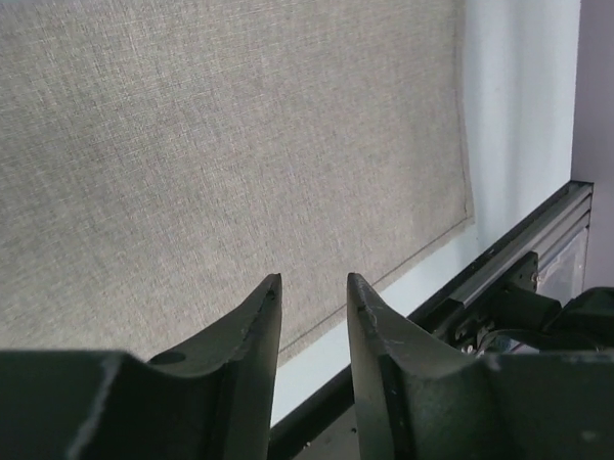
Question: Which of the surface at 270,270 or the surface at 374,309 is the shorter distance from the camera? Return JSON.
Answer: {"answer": "surface at 374,309"}

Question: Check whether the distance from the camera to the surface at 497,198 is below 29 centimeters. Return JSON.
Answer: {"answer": false}

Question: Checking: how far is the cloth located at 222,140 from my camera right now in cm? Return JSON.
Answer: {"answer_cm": 22.8}

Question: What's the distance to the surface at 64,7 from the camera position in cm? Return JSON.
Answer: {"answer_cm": 17.2}

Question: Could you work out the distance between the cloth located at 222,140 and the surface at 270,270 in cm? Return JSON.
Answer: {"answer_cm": 9.1}

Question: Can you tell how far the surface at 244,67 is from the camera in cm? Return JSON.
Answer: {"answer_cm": 22.7}

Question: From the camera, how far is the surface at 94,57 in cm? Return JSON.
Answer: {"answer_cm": 18.2}

